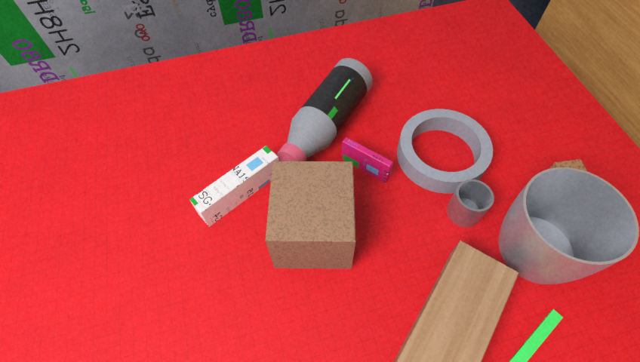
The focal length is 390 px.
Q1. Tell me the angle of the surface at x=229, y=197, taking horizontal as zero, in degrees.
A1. 89°

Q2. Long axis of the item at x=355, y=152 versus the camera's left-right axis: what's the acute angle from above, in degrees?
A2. 35°

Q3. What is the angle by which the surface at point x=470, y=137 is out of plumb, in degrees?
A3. 0°

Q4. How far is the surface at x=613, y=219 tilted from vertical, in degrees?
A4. 2°

